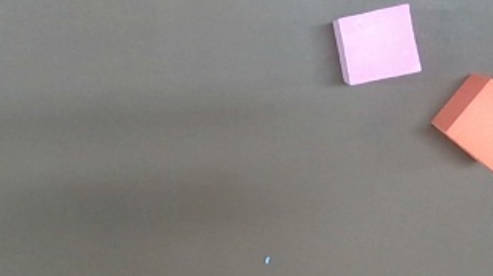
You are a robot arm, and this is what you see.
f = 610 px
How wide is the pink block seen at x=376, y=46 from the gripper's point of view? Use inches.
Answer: about 2.5 inches
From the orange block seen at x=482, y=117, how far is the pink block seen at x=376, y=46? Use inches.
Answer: about 4.4 inches
